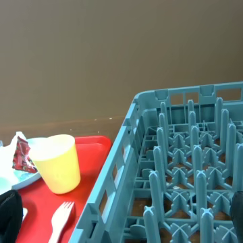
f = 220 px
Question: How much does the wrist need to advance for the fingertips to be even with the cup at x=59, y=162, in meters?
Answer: Approximately 0.212 m.

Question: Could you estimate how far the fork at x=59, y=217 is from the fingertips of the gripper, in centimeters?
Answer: Approximately 26.9 cm.

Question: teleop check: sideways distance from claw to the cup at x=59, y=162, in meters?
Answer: 0.108 m to the left.

